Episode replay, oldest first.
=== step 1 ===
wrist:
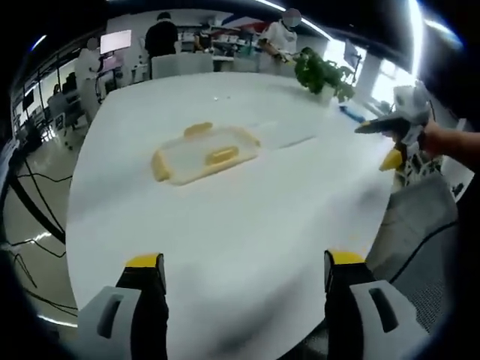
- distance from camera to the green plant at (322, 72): 60.0 centimetres
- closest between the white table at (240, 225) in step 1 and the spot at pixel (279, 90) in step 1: The white table at (240, 225) in step 1
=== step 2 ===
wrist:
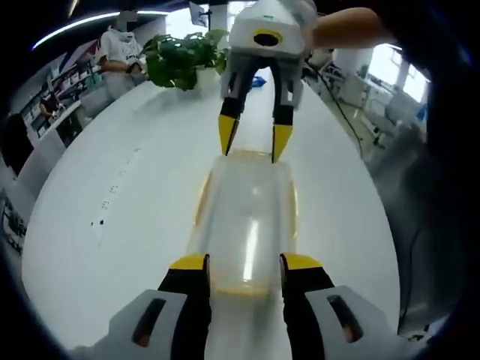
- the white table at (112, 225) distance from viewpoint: 21.0 centimetres
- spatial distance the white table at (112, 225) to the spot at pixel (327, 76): 384.7 centimetres
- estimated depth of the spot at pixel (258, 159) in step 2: 32.6 centimetres
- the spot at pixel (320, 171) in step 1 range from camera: 30.2 centimetres
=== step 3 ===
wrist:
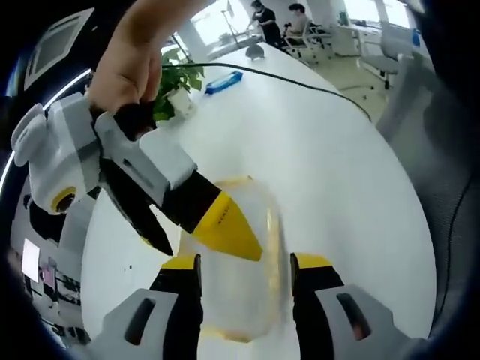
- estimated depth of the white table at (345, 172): 21.5 centimetres
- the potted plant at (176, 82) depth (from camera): 46.4 centimetres
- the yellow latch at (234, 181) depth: 28.8 centimetres
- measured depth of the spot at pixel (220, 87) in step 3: 57.8 centimetres
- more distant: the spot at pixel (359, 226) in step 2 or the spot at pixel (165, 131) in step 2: The spot at pixel (165, 131) in step 2
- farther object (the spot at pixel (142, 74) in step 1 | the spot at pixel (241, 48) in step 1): The spot at pixel (241, 48) in step 1
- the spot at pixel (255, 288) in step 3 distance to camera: 17.5 centimetres
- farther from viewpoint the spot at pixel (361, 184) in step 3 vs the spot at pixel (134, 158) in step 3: The spot at pixel (361, 184) in step 3
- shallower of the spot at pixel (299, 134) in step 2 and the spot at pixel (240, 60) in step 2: The spot at pixel (240, 60) in step 2
